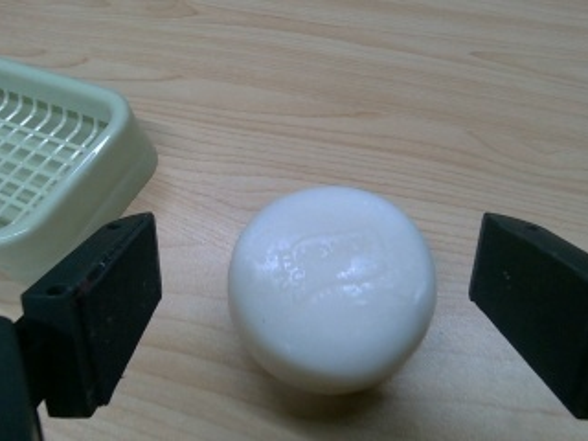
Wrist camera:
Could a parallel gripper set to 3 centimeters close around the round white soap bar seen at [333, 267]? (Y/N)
N

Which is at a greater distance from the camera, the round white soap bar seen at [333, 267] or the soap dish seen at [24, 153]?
soap dish

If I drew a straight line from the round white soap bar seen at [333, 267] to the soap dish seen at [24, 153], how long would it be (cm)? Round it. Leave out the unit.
16

